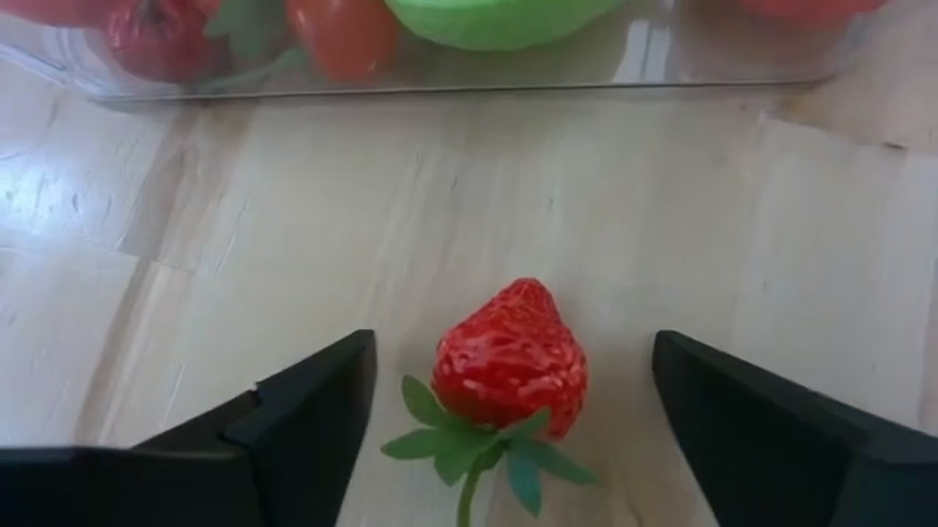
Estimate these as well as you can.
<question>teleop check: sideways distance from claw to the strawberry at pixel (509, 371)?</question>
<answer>Left: 0.3 centimeters</answer>
